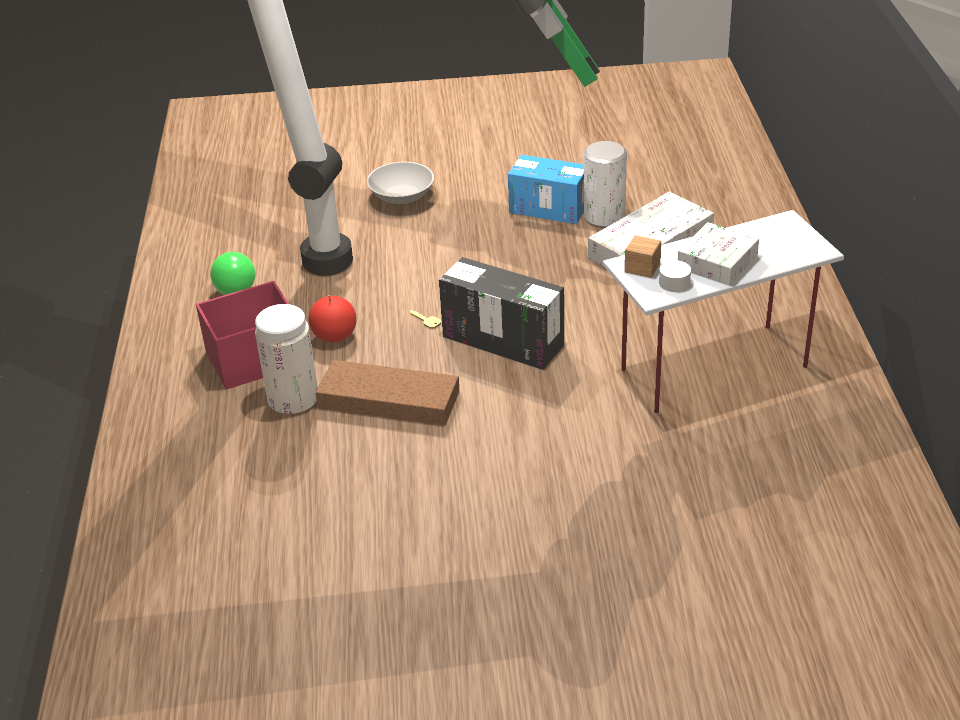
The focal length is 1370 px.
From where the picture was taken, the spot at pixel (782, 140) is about 2.28 m away.
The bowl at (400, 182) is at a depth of 2.30 m.
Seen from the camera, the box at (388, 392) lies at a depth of 1.83 m.
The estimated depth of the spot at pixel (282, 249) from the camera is 2.16 m.
